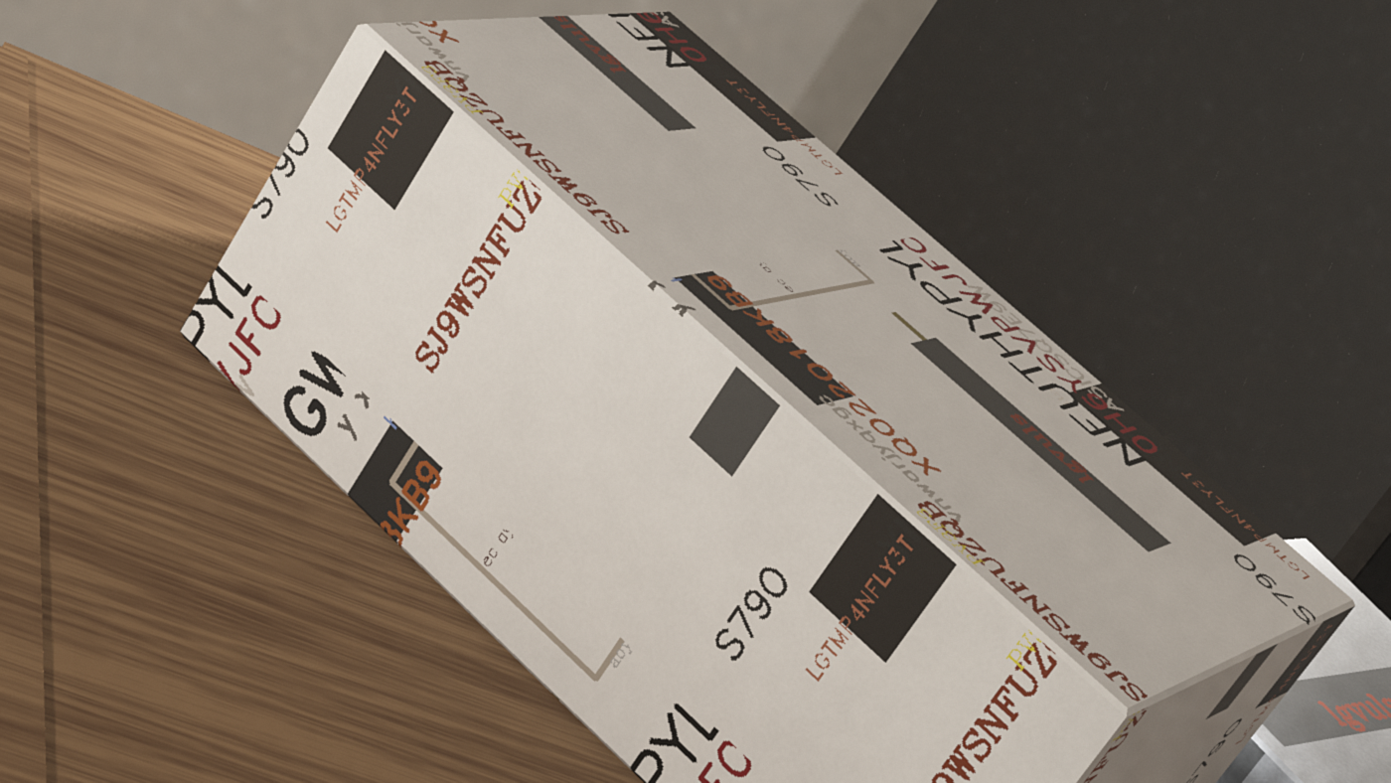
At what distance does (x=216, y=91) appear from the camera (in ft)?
11.22

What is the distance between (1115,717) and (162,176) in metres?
0.21

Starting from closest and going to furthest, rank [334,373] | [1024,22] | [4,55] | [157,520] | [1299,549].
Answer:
[157,520], [334,373], [4,55], [1299,549], [1024,22]

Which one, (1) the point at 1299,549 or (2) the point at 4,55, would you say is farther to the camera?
(1) the point at 1299,549

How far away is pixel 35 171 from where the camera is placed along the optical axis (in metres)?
0.58

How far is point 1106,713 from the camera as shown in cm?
48.5

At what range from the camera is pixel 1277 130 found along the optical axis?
235.6 centimetres

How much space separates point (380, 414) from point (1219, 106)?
188.6 cm

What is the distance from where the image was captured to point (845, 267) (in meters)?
0.56

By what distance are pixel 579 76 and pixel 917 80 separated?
192.9cm

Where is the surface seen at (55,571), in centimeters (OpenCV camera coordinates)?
(-9.0, 2.5, 48.7)

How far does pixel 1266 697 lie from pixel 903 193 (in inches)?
76.69

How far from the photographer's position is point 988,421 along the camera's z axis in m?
0.54

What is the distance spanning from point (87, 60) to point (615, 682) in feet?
9.80

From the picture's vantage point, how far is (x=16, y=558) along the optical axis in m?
0.48

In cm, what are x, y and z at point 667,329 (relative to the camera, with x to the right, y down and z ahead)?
(-0.4, -0.9, 51.4)

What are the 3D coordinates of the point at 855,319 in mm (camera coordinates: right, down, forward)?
(25, -11, 546)

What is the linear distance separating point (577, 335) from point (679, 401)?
0.02 metres

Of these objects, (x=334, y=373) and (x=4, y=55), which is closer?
(x=334, y=373)

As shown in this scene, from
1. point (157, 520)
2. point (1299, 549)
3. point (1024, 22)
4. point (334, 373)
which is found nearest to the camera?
point (157, 520)

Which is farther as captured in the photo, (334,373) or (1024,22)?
(1024,22)

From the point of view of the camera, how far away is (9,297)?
54.1 centimetres

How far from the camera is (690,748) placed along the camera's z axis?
52.0cm
